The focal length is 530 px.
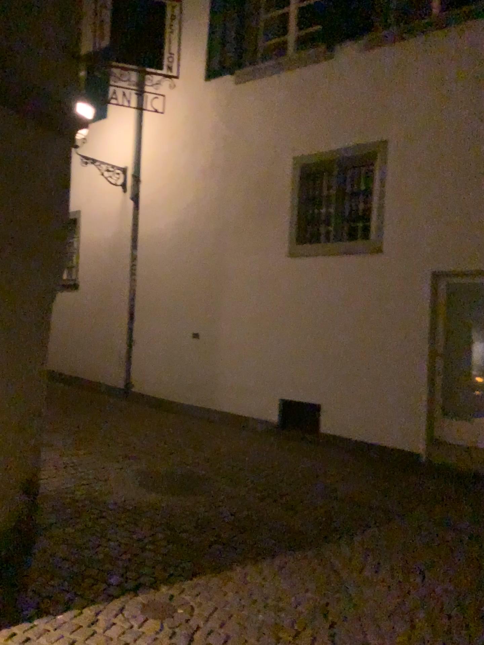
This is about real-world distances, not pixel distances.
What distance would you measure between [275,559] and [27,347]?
2.17m

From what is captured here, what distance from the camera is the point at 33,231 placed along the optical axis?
3.42m

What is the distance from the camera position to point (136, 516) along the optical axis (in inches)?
163

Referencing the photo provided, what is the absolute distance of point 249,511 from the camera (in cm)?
447

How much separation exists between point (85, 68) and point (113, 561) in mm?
3389

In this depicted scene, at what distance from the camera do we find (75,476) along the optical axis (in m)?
4.88

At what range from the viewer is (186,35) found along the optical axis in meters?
4.24

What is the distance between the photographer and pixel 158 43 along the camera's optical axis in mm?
3908

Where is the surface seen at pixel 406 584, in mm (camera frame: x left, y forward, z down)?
(-1054, 3410, 1722)

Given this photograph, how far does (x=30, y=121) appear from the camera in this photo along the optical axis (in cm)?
333

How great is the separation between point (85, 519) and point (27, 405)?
1.13 meters

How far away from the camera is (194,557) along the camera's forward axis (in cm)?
358

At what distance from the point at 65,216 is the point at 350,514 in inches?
131

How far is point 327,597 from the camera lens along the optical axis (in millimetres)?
3209

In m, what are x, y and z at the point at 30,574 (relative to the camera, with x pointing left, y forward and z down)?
(1.25, 3.15, 1.53)

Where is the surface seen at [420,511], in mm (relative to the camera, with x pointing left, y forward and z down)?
(-1569, 4648, 1710)
